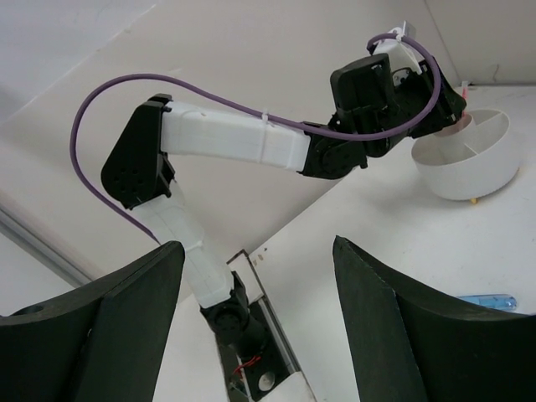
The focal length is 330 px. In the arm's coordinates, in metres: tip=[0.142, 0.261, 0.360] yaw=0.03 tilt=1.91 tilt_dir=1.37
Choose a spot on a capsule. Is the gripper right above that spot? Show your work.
Capsule: at (487, 300)
Where the gripper would land: below the picture
Offset right in the picture: about 0.113 m
Offset up in the picture: about 0.181 m
Picture right, in the arm's axes = (cos(yaw), sin(yaw)) = (cos(0.03), sin(0.03)) = (1.000, 0.030)
Picture up, in the arm's axes = (-sin(yaw), cos(yaw)) = (-0.030, 1.000)
Move = offset right * picture right + offset up * picture up = 0.113 * (1.000, 0.030) + 0.181 * (-0.030, 1.000) = (0.108, 0.184) m
New position = tip + move = (0.142, 0.261) + (0.108, 0.184) = (0.250, 0.445) m
Distance to move = sqrt(0.108^2 + 0.184^2) = 0.213 m
Lined up (within 0.02 m)? 0.213 >= 0.02, so no
